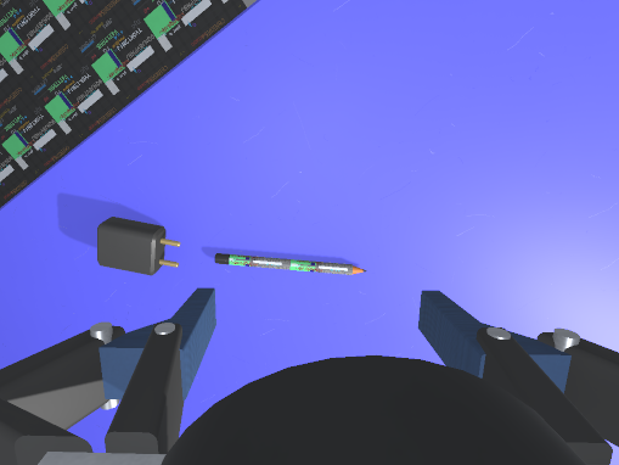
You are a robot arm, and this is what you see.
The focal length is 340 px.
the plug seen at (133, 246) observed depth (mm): 253
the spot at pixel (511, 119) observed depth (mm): 249
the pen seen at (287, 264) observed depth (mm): 278
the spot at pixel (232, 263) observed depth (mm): 277
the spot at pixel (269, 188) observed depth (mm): 263
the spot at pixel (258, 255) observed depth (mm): 284
